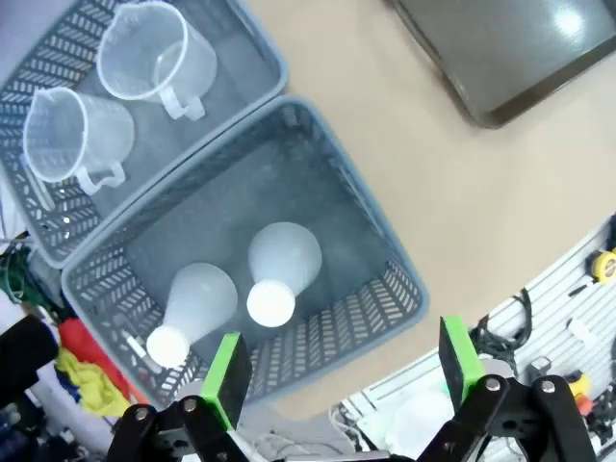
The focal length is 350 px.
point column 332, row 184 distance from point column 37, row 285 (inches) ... 60.1
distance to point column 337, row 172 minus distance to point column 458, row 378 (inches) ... 10.9
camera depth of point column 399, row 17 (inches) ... 13.7
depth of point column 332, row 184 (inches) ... 15.3
